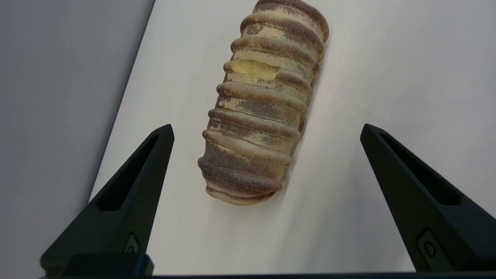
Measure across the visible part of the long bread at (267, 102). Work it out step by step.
Physical span: about 6.7 cm
Opposite edges: (217, 86), (306, 115)
Apparent span = sqrt((306 - 217)^2 + (115 - 86)^2) = 94 px
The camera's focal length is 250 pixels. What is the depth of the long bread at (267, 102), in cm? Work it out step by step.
Distance = focal length * physical span / apparent span = 250 * 6.7 / 94 = 17.8 cm
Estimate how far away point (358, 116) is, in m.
0.186
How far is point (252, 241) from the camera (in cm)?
20.4
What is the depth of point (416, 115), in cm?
17.5
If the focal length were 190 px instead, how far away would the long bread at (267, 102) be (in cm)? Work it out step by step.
Distance = focal length * physical span / apparent span = 190 * 6.7 / 94 = 13.5 cm
